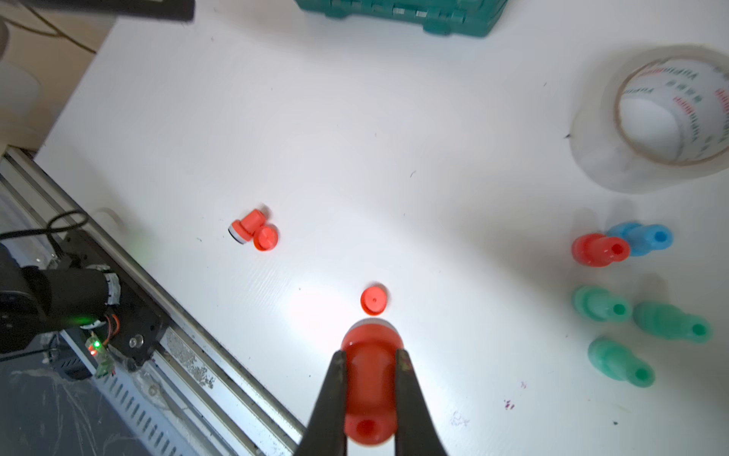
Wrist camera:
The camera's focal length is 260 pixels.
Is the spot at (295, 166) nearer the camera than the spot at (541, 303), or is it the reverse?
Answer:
It looks like the spot at (541, 303) is nearer.
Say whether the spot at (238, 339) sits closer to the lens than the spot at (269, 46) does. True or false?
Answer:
true
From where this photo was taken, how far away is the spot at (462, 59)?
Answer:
The spot at (462, 59) sits about 275 millimeters away.
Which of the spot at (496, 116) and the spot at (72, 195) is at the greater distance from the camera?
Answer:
I'd go with the spot at (72, 195).
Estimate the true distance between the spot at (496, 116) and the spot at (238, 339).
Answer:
Straight line: 353 millimeters.
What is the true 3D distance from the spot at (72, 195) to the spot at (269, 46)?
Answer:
About 343 millimeters.
